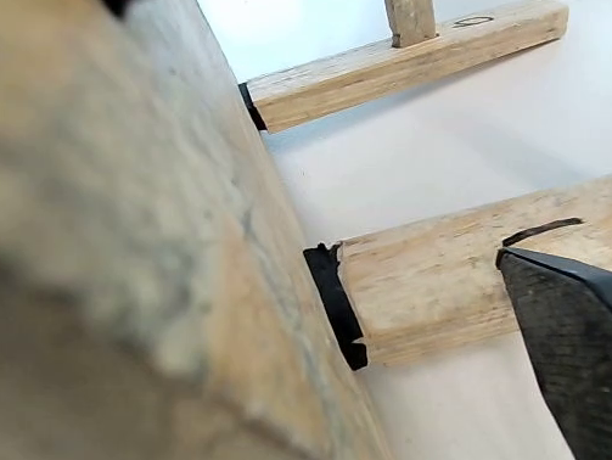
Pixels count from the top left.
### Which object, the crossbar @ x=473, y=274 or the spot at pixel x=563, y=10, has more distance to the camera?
The spot at pixel x=563, y=10

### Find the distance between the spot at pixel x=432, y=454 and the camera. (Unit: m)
Roughly 0.096 m

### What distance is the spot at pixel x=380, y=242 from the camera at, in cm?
Roughly 11.5 cm

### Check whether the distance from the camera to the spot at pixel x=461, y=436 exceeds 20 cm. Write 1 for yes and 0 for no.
0

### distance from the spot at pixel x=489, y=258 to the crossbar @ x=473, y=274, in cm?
Roughly 0.7 cm

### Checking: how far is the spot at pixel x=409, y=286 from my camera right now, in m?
Roughly 0.102 m

